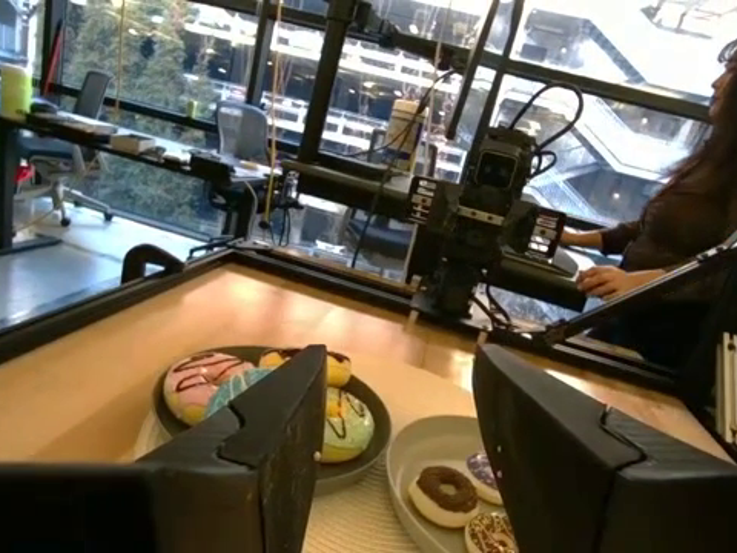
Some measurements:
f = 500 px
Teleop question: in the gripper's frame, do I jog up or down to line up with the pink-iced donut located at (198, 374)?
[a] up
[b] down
[b]
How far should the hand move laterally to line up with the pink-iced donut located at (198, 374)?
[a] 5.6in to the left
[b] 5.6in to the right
[a]
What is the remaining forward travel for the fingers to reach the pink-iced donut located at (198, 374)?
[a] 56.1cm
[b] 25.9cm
[b]
